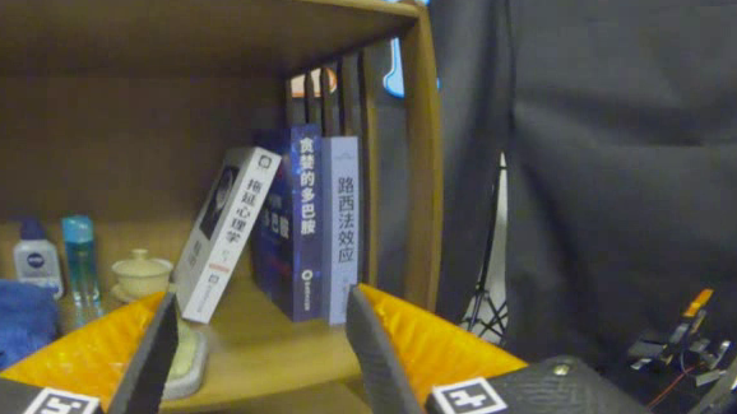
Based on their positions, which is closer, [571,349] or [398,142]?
[398,142]

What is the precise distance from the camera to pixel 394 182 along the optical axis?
858mm

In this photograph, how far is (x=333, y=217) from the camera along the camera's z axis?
45.3cm

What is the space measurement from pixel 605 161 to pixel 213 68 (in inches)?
36.28

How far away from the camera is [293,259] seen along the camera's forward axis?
0.466 meters

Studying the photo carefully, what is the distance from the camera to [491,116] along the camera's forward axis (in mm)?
1050

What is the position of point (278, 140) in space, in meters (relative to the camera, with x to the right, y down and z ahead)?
(-0.104, -0.088, 0.474)

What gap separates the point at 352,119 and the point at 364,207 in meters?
0.118

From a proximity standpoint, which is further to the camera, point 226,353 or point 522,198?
point 522,198

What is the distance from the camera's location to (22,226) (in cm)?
40.6

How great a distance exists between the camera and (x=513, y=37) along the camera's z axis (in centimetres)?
109.2

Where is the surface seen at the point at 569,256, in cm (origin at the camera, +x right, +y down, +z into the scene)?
(56.1, 17.8, 105.5)

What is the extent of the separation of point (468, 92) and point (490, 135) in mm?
167

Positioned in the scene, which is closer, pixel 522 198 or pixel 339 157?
pixel 339 157

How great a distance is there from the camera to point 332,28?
1.245ft

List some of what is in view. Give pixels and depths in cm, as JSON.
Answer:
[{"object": "wooden cabinet", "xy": [111, 28], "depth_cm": 29.6}, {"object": "countertop", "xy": [264, 354], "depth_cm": 40.5}]

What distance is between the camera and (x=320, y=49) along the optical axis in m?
0.459

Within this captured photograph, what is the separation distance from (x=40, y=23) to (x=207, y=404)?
417 millimetres
